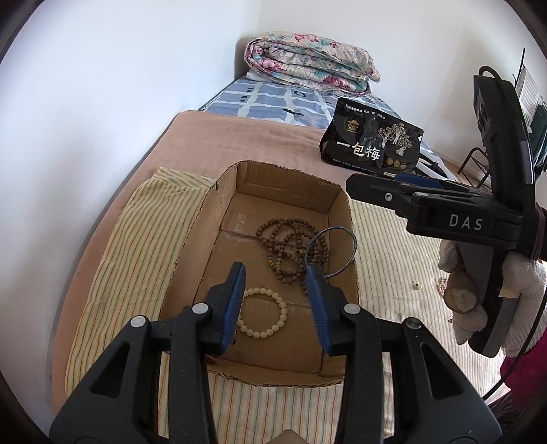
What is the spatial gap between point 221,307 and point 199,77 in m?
0.718

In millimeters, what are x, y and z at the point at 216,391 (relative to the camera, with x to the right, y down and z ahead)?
(-60, 182, 155)

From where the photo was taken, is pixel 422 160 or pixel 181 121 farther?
pixel 422 160

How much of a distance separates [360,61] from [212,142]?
942 mm

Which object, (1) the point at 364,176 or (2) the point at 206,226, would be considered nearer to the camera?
(1) the point at 364,176

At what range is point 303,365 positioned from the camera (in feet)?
0.605

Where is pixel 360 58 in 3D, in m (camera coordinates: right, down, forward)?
(0.446, -0.820, 0.806)

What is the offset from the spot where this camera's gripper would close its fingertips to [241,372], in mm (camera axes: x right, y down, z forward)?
(-29, 103, 17)

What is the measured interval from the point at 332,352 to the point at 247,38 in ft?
4.661

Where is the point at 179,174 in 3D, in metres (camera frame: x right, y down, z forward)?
(-0.170, -0.075, 0.346)

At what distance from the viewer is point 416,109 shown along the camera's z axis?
1.362 m

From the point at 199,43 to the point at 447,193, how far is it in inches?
27.92

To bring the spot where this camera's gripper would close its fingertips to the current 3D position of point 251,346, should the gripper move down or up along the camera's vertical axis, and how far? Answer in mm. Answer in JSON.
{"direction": "down", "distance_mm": 102}

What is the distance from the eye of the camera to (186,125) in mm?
464

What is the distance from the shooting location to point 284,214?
320 millimetres

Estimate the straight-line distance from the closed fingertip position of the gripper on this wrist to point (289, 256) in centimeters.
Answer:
14.1

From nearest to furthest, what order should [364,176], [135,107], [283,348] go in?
[364,176]
[283,348]
[135,107]

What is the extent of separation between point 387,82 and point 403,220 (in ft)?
5.010

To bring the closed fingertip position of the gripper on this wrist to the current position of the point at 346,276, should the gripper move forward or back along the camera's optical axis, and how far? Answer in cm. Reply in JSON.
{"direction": "forward", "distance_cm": 9.1}

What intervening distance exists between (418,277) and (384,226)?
11.5 centimetres

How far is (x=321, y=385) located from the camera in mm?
127

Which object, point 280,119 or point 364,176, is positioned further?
point 280,119

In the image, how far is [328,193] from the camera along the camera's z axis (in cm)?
30.8

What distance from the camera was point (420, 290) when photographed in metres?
0.265

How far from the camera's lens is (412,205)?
0.098 m

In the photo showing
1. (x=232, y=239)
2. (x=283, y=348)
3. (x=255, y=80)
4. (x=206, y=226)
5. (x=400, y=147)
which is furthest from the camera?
(x=255, y=80)

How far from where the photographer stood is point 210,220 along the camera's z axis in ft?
0.834
